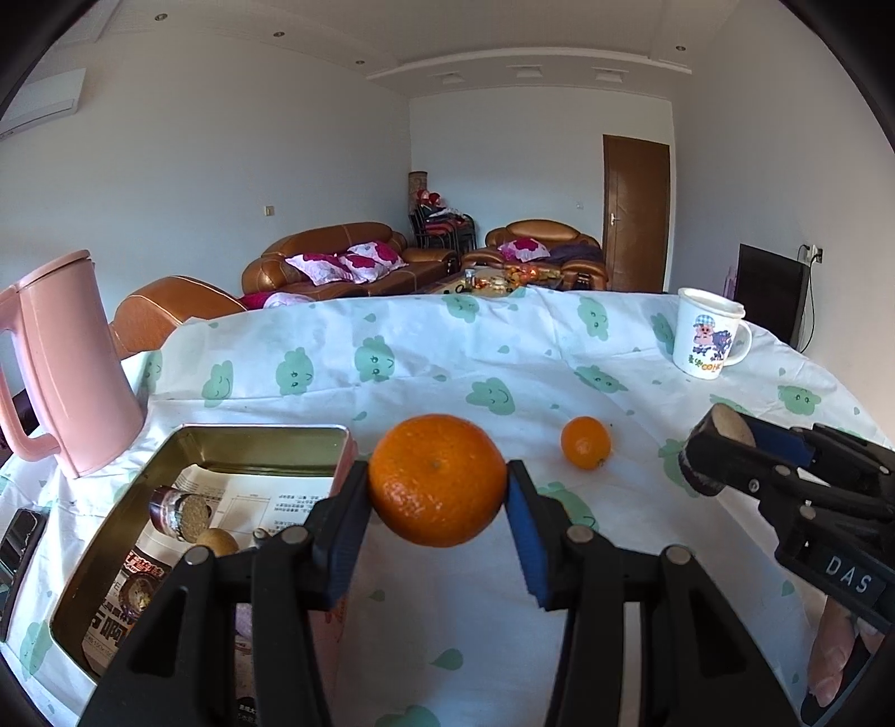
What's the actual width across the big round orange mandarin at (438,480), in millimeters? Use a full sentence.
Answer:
The real width of the big round orange mandarin at (438,480) is roughly 43 millimeters.
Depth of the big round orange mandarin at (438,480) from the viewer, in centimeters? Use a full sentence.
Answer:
The range from the camera to the big round orange mandarin at (438,480) is 9.7 centimeters.
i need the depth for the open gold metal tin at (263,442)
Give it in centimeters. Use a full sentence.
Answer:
The distance between the lens and the open gold metal tin at (263,442) is 21.5 centimeters.
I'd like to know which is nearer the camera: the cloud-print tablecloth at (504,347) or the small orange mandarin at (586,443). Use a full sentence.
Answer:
Looking at the cloud-print tablecloth at (504,347) and the small orange mandarin at (586,443), what sits nearer the lens is the small orange mandarin.
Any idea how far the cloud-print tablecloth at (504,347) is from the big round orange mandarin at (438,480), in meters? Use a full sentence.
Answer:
The distance of the cloud-print tablecloth at (504,347) from the big round orange mandarin at (438,480) is about 0.312 meters.
